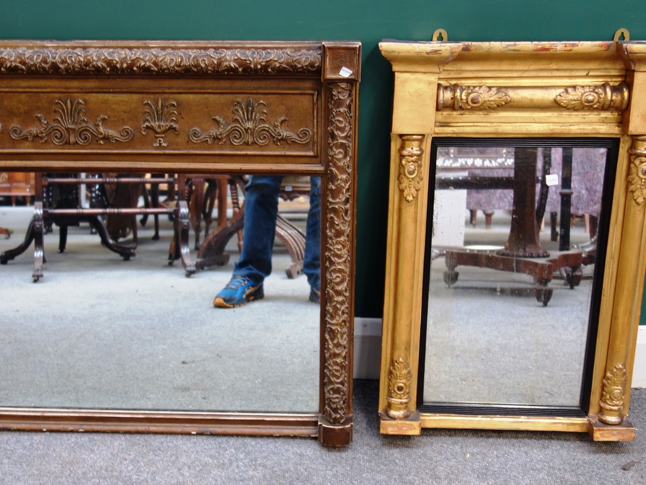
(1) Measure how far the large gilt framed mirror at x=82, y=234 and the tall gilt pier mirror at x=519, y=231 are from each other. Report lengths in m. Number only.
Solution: 0.82
